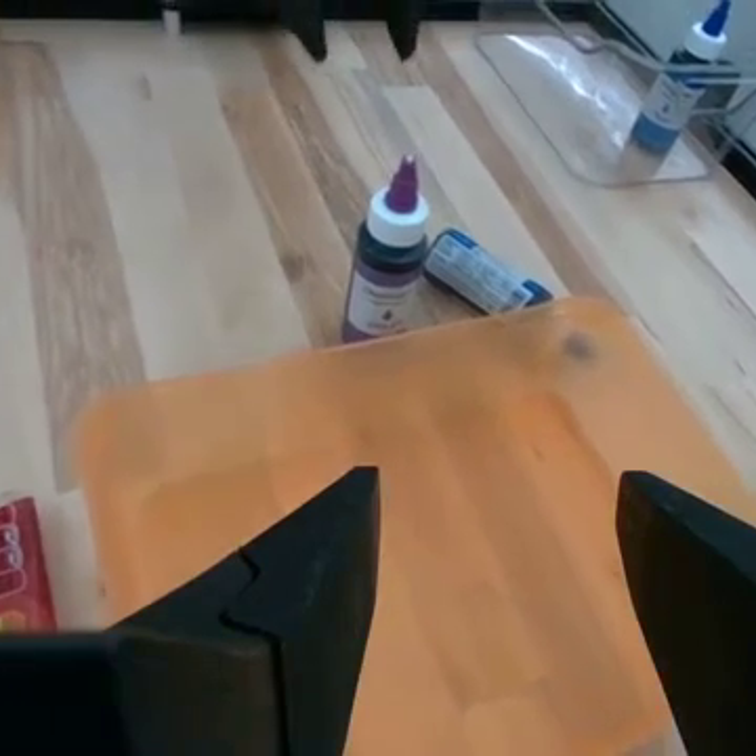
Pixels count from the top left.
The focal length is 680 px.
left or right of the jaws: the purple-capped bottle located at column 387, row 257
left
